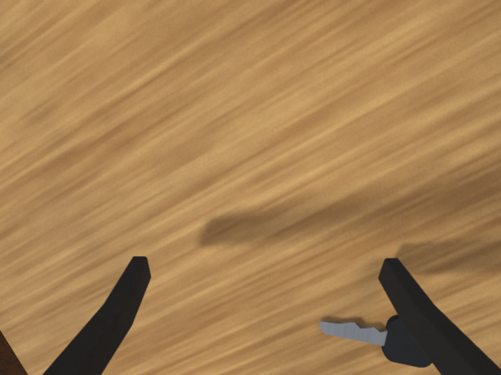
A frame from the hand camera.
- tool-frame up/down offset to the spot at pixel 332,121: Up: 56mm.
- tool-frame up/down offset to the key seen at 386,337: Down: 33mm.
- tool-frame up/down offset to the spot at pixel 67,103: Up: 60mm.
